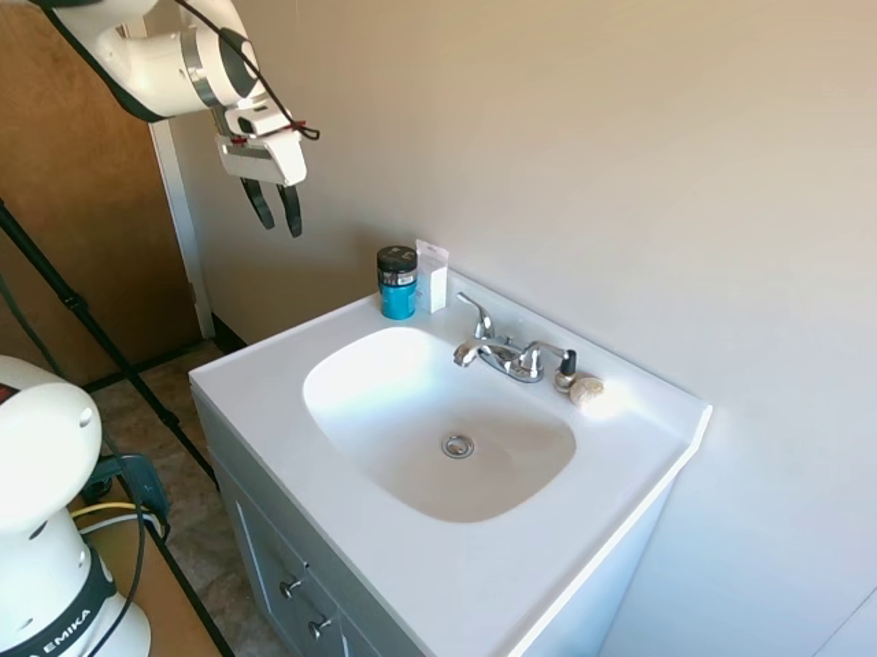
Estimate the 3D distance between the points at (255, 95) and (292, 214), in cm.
18.1
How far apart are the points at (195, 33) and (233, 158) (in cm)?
23.8
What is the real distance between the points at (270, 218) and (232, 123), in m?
0.194
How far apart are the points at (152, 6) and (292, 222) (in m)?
0.396
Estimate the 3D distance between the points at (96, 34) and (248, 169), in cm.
32.8
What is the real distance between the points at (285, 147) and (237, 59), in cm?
13.4
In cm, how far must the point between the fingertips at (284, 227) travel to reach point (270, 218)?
4.2
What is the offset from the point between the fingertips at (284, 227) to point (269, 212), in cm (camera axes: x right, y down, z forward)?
-3.1, -2.9, 1.5
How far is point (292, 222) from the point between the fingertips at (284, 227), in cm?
5.6
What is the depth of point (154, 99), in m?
0.671
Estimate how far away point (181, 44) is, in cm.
65.3
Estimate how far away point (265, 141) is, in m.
0.765
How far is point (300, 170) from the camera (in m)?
0.801
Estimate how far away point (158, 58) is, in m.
0.650
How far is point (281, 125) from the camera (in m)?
0.773
